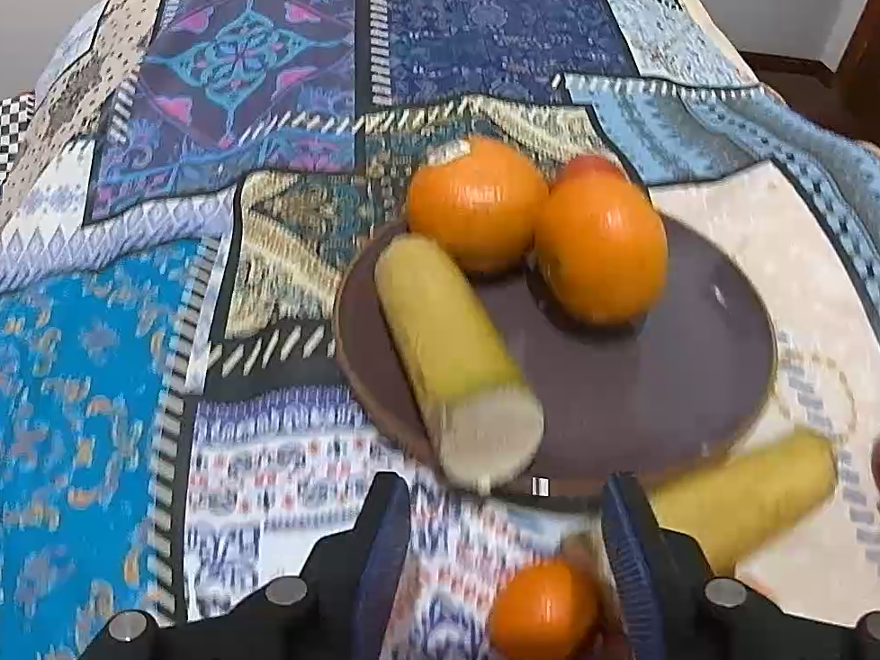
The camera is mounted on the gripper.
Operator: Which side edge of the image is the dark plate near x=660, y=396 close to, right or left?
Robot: right
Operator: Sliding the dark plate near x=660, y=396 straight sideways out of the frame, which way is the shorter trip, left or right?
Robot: right
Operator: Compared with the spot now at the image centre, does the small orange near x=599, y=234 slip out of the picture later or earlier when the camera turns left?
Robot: earlier
